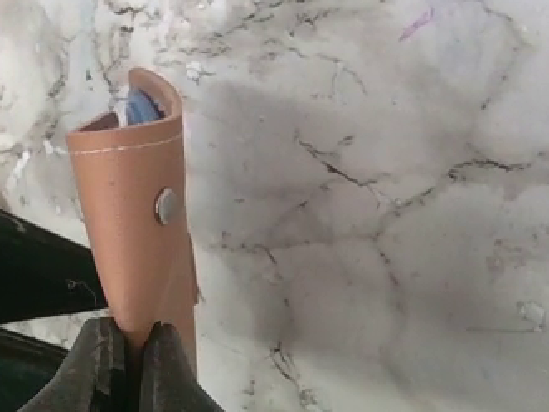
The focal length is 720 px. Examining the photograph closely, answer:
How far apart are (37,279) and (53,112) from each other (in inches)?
5.43

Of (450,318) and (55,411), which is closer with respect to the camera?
(55,411)

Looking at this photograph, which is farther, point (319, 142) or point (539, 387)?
point (319, 142)

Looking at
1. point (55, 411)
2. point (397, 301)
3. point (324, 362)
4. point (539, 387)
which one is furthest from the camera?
point (324, 362)

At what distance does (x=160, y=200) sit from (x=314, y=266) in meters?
0.102

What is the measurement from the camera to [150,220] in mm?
129

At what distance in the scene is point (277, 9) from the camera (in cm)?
21.8

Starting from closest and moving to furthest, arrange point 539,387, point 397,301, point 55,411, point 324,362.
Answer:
point 55,411 → point 539,387 → point 397,301 → point 324,362

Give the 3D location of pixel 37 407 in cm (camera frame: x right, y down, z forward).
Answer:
(-3.1, 2.6, 8.9)

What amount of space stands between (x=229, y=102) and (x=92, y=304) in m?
0.083

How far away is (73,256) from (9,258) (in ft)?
0.055

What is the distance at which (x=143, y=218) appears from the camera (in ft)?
0.422

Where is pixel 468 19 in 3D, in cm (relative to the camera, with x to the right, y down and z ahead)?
(4.5, -4.4, 18.2)

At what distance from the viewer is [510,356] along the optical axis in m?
0.189

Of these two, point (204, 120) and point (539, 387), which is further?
point (204, 120)

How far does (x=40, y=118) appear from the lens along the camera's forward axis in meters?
0.313

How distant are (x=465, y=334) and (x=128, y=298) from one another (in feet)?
0.335

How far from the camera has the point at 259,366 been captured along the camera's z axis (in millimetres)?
248

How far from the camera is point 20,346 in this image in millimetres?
152

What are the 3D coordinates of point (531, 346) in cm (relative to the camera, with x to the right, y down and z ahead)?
(6.2, 3.4, 18.5)

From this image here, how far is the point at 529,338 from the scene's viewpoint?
0.185 meters

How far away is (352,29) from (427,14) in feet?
0.072

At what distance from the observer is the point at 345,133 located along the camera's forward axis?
0.210 metres
